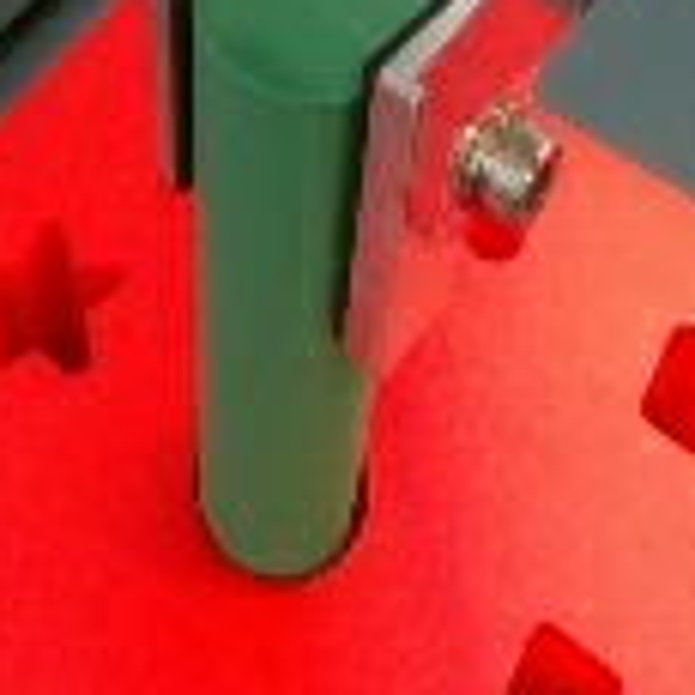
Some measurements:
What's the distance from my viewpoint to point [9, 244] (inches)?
8.6
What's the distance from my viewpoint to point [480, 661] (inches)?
7.1
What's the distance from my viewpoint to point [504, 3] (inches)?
4.5
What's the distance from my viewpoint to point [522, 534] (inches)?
7.6
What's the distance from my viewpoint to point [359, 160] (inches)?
5.0
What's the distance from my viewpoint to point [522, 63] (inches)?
4.4
